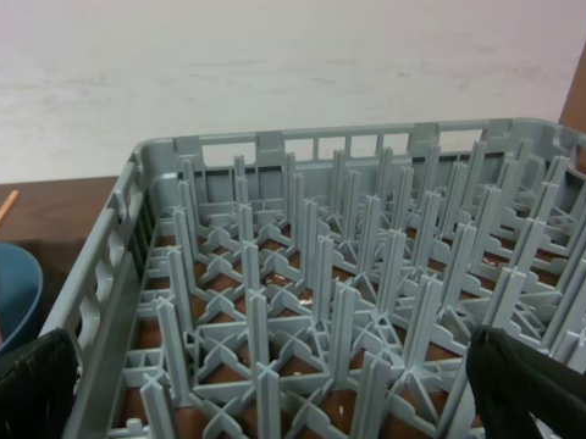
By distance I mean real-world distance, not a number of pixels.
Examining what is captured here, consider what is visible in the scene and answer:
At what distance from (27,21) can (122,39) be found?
116mm

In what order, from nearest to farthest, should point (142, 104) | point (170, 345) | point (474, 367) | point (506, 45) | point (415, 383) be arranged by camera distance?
point (474, 367), point (170, 345), point (415, 383), point (142, 104), point (506, 45)

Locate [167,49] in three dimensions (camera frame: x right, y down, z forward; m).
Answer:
(-0.167, -0.227, 0.514)

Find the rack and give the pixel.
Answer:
(365, 306)

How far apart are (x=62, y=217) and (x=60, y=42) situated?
0.748ft

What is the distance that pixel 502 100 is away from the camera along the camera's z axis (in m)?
0.63

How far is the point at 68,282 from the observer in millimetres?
221

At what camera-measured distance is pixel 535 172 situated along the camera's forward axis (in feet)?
1.67

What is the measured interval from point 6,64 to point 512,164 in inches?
24.50

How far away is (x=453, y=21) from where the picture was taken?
56.3 cm

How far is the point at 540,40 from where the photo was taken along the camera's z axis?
59.8 cm

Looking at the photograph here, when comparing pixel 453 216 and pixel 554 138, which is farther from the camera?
pixel 554 138

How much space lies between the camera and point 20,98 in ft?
1.67

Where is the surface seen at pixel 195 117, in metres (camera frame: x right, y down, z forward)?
(-0.141, -0.148, 0.564)

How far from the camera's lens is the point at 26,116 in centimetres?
52.2

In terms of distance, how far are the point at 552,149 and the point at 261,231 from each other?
14.23 inches

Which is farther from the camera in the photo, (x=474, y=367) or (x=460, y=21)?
(x=460, y=21)

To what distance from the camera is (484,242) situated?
14.99 inches
